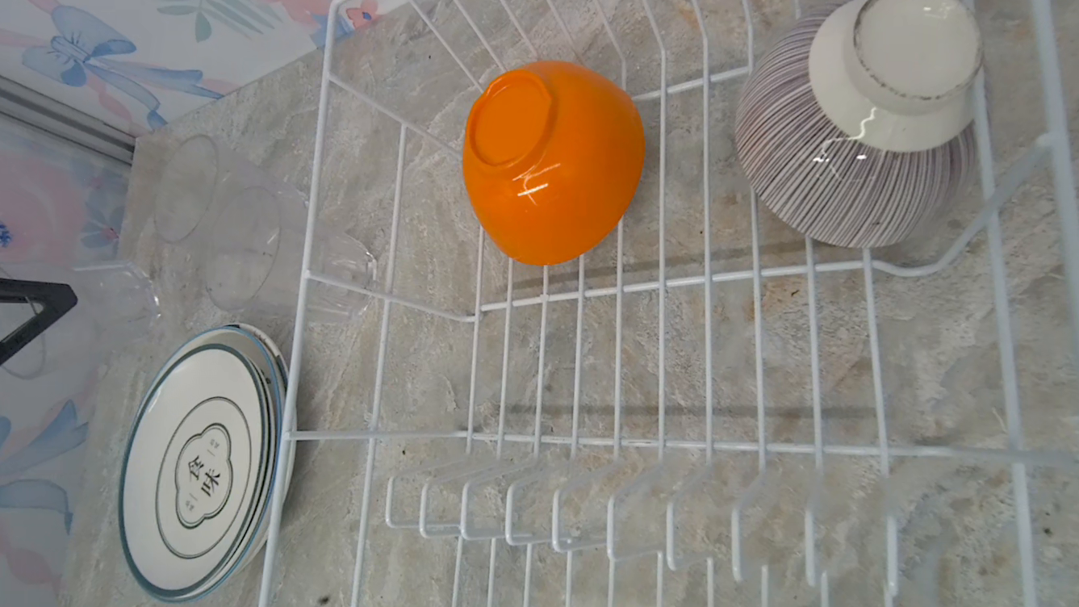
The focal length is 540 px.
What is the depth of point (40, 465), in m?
0.611
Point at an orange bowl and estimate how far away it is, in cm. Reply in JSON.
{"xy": [553, 131], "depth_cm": 28.4}
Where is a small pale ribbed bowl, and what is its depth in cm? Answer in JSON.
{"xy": [859, 195], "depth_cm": 22.9}
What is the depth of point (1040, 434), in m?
0.234
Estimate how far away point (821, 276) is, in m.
0.286
